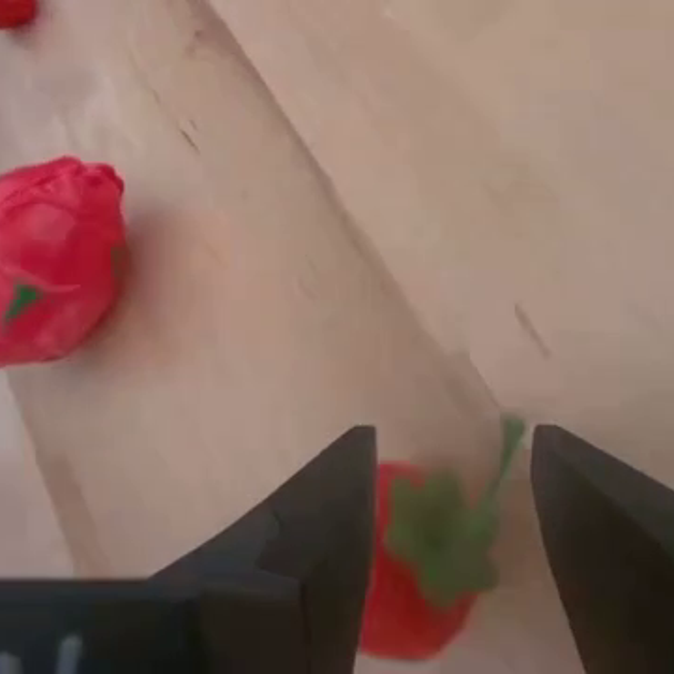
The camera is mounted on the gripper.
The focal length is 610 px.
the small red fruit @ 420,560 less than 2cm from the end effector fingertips Nope
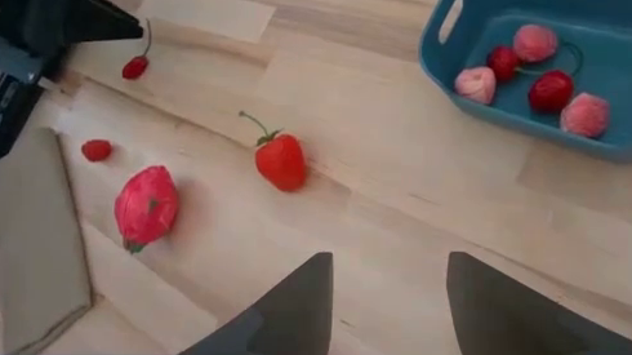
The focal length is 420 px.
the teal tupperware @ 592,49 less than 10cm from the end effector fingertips Nope
